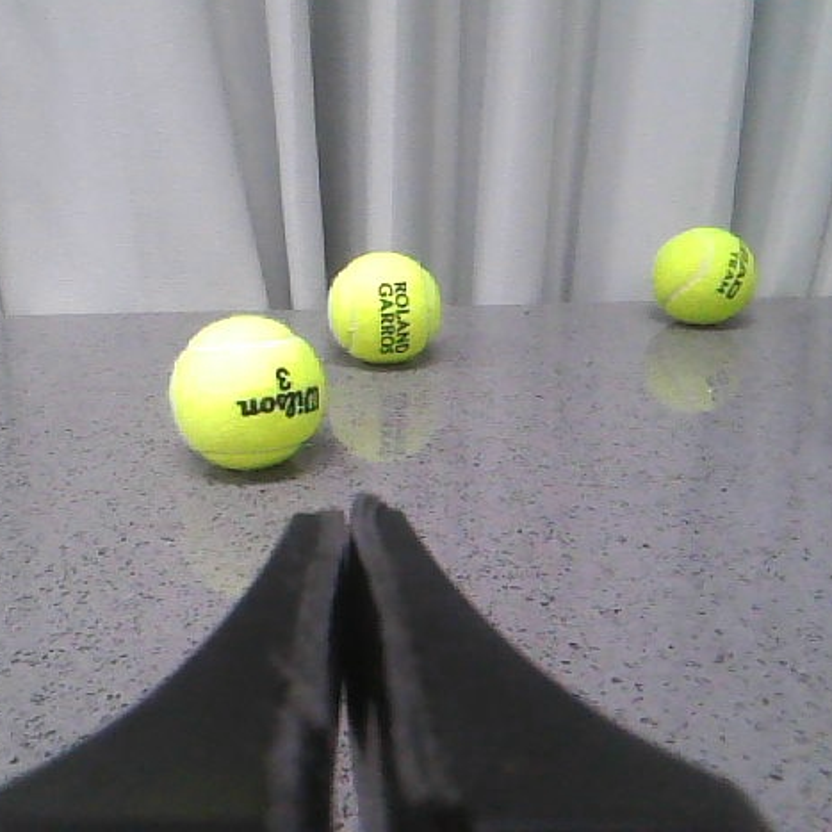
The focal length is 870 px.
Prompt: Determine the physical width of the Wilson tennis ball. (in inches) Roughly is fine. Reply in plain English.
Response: Close to 3in.

